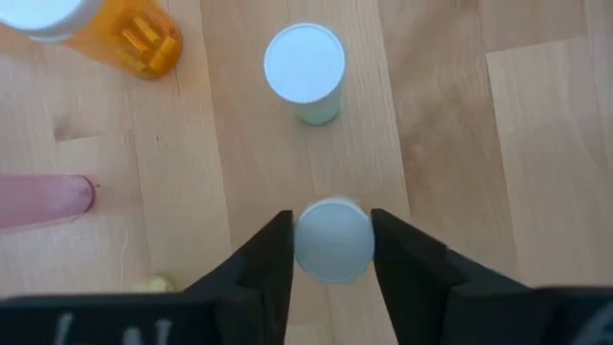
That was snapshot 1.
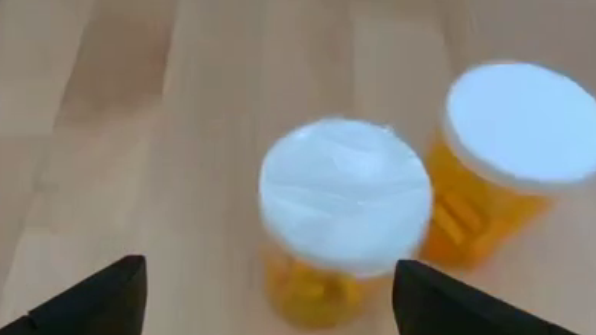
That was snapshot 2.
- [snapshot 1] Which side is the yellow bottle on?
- Left.
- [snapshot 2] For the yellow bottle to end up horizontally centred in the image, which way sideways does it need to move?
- Left.
